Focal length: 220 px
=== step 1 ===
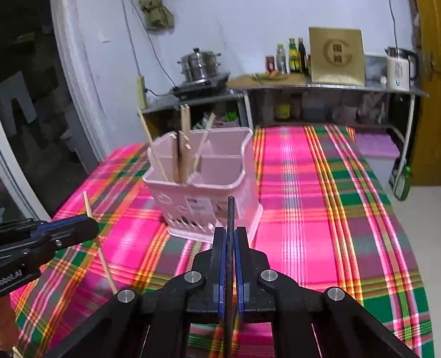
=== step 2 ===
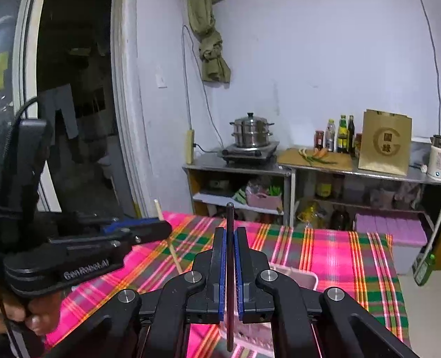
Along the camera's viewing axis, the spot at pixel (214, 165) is 136.8 cm out.
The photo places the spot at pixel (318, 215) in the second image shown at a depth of 143.9 cm.
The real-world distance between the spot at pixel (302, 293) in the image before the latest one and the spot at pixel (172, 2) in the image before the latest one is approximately 186.1 cm.
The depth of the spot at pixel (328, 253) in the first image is 24.6 cm.
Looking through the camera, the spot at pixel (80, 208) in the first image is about 46.2 cm away.
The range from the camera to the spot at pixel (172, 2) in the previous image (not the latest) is 121.1 cm.
